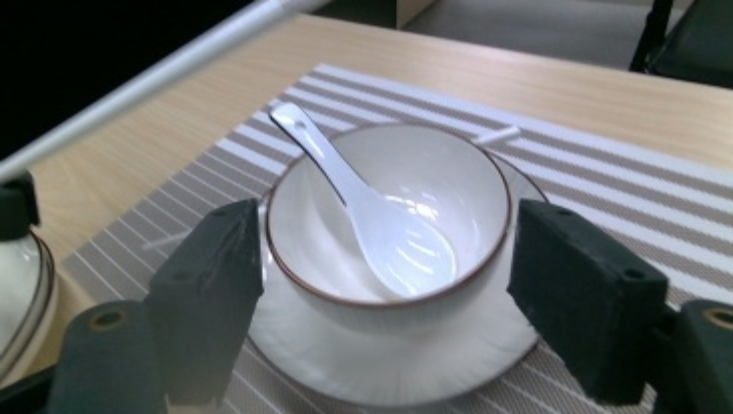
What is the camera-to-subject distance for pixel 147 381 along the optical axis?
51mm

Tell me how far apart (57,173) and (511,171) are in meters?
0.398

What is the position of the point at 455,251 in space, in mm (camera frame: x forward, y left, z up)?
(219, -44, -22)

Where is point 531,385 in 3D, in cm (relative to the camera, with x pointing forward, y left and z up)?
(21.1, -7.9, -8.5)

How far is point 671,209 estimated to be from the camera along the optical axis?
269mm

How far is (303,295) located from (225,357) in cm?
10.9

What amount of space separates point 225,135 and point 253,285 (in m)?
0.327

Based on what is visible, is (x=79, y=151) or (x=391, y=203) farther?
(x=79, y=151)

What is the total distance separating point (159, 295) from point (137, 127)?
42.1cm

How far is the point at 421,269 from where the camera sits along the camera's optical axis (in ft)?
0.727

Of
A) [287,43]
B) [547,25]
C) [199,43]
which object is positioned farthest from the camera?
[547,25]

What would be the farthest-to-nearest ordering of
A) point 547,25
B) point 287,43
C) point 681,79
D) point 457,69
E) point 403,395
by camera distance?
point 547,25 → point 681,79 → point 287,43 → point 457,69 → point 403,395

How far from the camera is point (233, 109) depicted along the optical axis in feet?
1.387

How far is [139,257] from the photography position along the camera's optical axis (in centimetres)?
30.3

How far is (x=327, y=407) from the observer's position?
0.216 m

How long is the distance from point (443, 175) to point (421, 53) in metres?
0.250

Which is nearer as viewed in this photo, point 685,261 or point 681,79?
point 685,261

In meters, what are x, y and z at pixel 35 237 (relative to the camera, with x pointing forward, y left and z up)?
(0.274, 0.217, -0.020)

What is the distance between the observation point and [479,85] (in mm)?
389

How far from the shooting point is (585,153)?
1.022 feet

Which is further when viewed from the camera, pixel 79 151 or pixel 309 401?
pixel 79 151

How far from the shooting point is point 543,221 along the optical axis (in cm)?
8.9

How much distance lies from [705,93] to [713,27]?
0.636 meters
